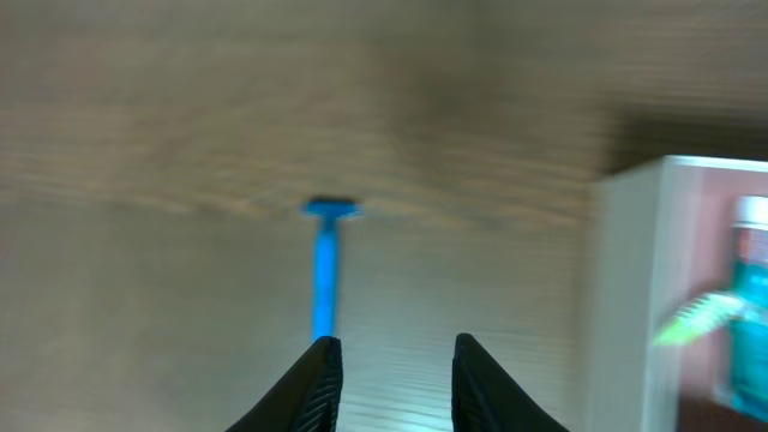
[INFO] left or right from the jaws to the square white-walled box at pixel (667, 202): right
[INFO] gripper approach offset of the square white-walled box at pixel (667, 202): 11.6cm
